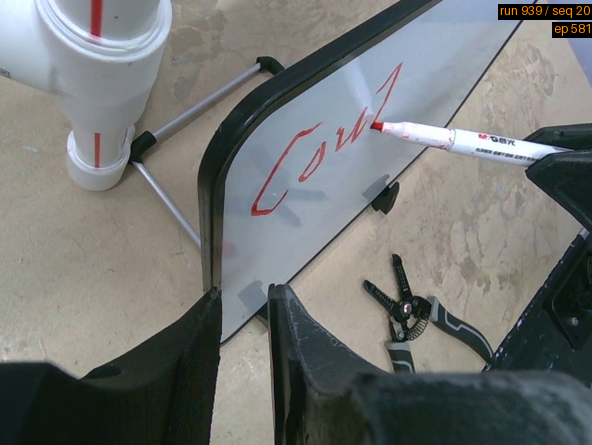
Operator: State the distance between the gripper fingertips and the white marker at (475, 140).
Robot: Something like 4.3 inches.
